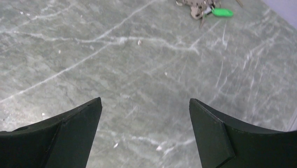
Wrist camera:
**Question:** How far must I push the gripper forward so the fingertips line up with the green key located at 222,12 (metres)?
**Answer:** 0.228m.

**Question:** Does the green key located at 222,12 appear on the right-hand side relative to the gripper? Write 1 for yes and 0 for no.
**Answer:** 1

